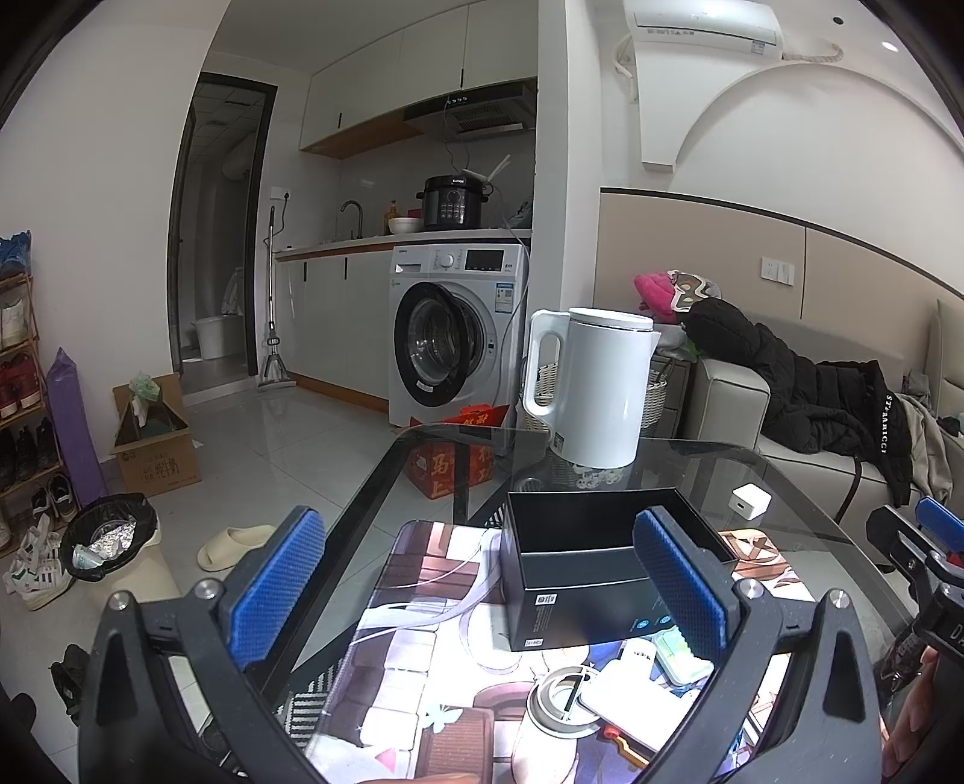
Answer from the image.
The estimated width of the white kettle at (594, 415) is 181 mm.
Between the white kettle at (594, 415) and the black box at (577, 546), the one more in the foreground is the black box.
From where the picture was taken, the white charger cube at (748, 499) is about 384 mm away.
